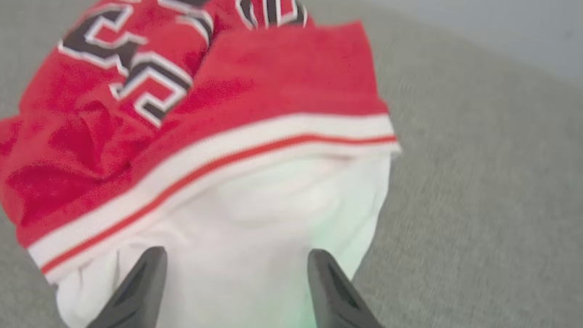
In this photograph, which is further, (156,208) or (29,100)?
(29,100)

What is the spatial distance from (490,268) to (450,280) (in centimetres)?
2.4

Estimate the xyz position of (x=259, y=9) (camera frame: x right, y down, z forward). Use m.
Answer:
(-0.016, -0.074, 0.176)

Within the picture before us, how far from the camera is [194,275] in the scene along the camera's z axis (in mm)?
110

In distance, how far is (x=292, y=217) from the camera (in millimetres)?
115

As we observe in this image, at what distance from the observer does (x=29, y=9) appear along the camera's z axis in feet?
0.76

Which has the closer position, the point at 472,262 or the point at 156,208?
the point at 156,208

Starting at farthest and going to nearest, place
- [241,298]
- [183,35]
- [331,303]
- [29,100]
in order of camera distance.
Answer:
[29,100], [183,35], [241,298], [331,303]

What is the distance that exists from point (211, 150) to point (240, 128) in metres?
0.01

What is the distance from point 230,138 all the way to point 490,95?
0.22 meters

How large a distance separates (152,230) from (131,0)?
0.463ft

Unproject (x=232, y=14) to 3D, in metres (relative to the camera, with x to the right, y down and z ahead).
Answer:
(-0.028, -0.069, 0.167)

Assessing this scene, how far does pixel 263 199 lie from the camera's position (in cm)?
11.4

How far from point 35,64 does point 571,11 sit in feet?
1.80

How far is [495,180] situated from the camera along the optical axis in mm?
222

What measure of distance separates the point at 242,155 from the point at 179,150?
22 millimetres

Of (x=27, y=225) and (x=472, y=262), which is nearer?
(x=27, y=225)

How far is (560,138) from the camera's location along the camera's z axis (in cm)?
26.2

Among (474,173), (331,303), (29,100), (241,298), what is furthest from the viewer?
(474,173)

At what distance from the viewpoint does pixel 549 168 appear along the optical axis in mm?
239

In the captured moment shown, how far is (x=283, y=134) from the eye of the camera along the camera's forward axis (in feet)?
0.40

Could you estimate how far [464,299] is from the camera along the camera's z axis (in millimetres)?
174

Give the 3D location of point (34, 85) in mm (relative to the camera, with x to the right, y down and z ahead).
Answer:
(-131, -41, 164)
